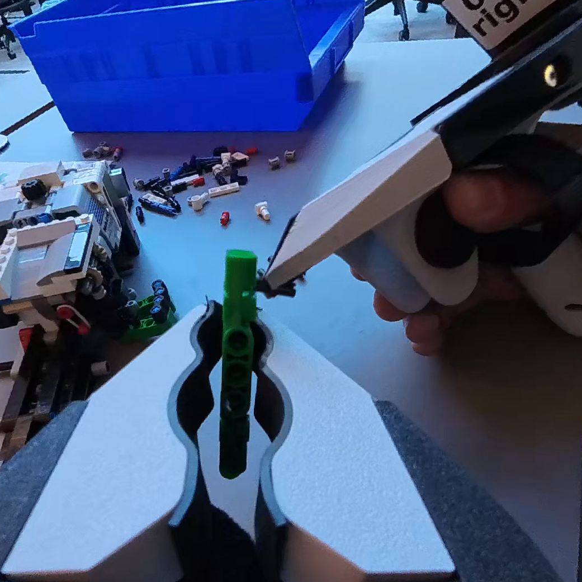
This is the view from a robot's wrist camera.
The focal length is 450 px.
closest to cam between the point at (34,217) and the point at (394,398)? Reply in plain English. Out of the point at (34,217) and the point at (394,398), closest to the camera is the point at (394,398).
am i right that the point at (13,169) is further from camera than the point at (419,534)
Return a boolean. true
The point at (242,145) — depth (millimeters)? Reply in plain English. From where the picture was taken, the point at (242,145) is about 436 millimeters away.
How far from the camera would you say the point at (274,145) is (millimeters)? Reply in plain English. The z-distance from the camera to the point at (274,145) is 427 millimeters.
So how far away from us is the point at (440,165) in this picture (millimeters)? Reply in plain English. The point at (440,165) is at a depth of 149 millimeters.
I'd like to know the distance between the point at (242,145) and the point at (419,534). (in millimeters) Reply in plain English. The direct distance between the point at (242,145) and the point at (419,534) works out to 410 millimeters.
